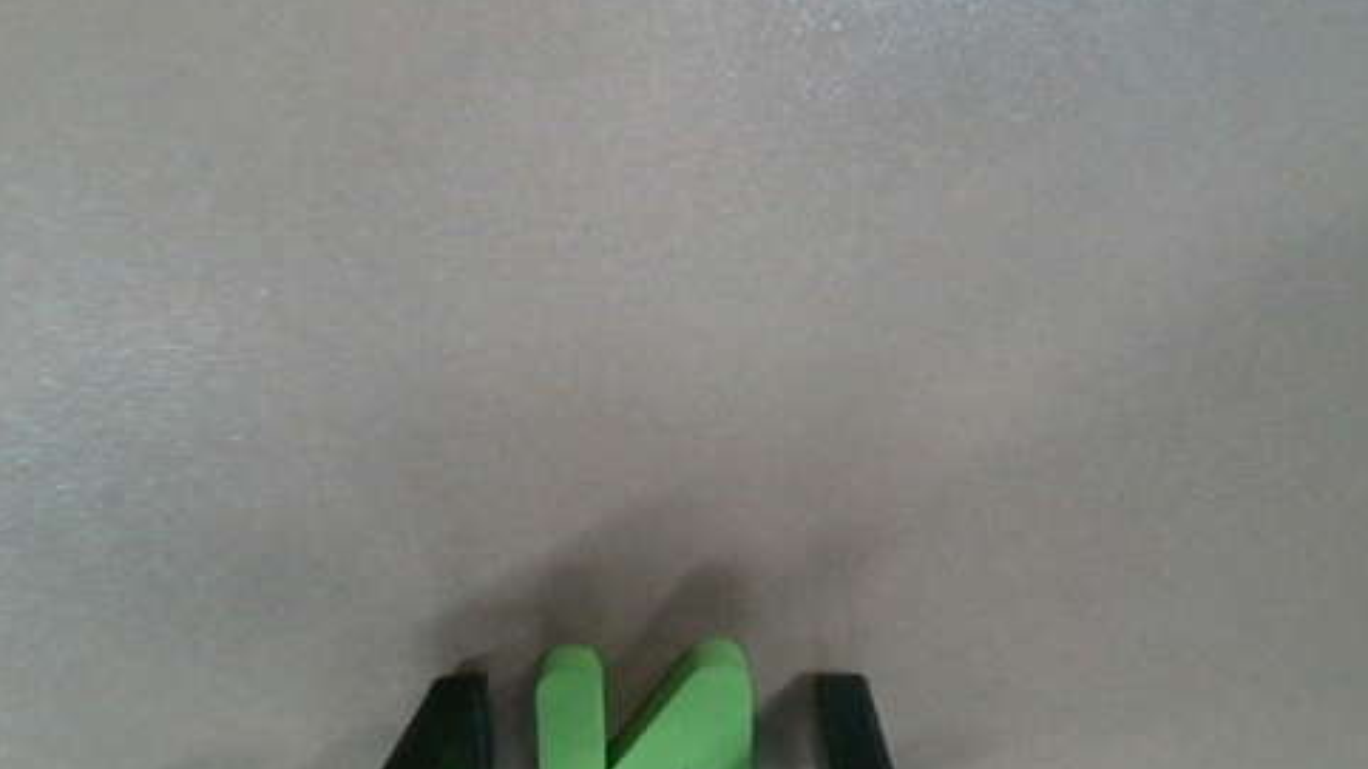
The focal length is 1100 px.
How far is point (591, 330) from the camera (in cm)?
15.2
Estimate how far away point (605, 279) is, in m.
0.152
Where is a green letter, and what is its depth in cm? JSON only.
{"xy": [693, 730], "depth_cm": 14.9}
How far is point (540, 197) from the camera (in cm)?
15.0
